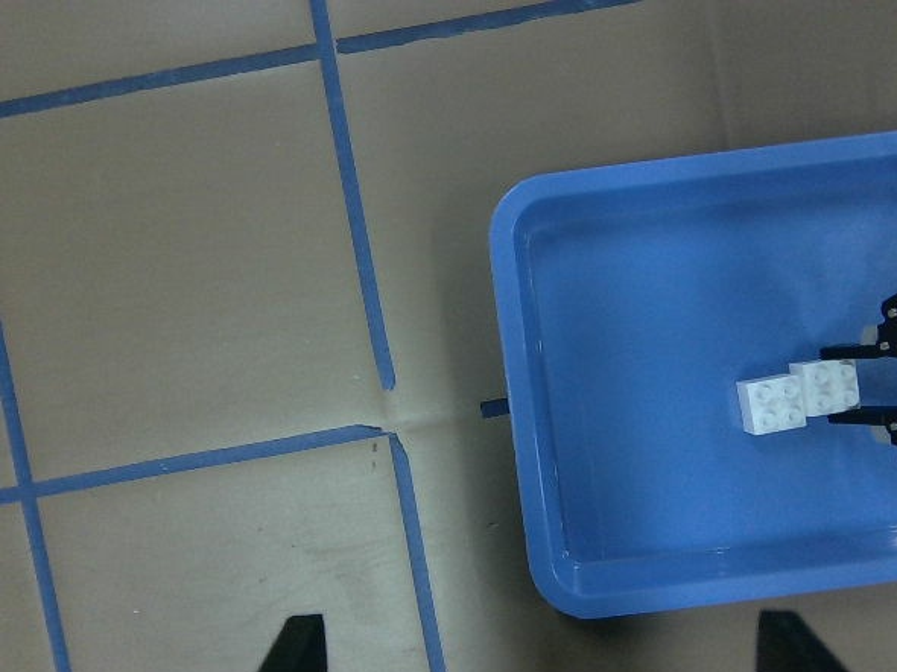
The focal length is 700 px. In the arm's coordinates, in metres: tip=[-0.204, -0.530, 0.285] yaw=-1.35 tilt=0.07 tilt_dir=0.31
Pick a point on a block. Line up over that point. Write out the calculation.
Block: pixel (771, 403)
Spot straight below the gripper: (514, 449)
Gap right in the image: about 0.156 m
Gap up in the image: about 0.025 m
Image right, in the arm's axes = (cos(yaw), sin(yaw)) = (cos(-1.35), sin(-1.35)) = (0.219, -0.976)
Image up, in the arm's axes = (-sin(yaw), cos(yaw)) = (0.976, 0.219)
Move = gap right * image right + gap up * image up = 0.156 * (0.219, -0.976) + 0.025 * (0.976, 0.219) = (0.059, -0.147) m
New position = tip + move = (-0.204, -0.530) + (0.059, -0.147) = (-0.145, -0.677) m
Distance to move = sqrt(0.059^2 + (-0.147)^2) = 0.158 m
Lined up to begin with (within 0.02 m)? 0.158 >= 0.02, so no
